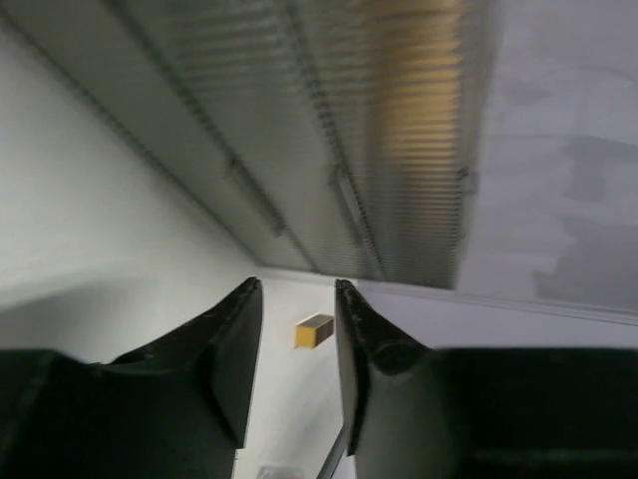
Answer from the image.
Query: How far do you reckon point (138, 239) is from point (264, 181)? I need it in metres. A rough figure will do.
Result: 0.08 metres.
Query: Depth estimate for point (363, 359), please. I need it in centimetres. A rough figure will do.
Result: 7 centimetres.
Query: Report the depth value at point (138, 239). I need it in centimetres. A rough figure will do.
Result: 21 centimetres.
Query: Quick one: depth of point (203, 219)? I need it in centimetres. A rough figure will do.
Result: 26 centimetres.
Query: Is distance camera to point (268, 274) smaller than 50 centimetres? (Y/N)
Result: Y.
